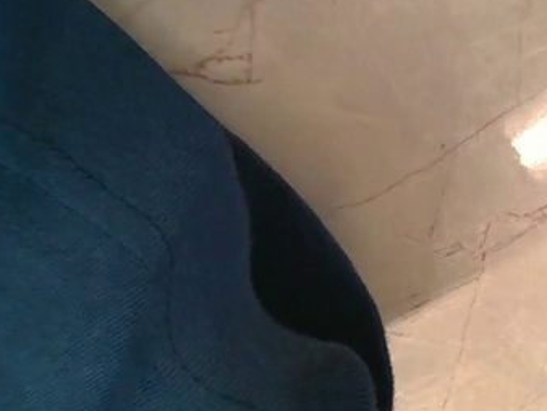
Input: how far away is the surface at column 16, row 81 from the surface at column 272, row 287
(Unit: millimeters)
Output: 43 mm
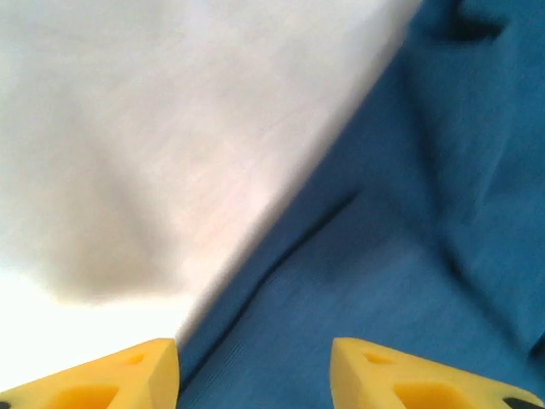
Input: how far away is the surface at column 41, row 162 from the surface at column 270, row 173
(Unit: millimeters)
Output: 54 mm
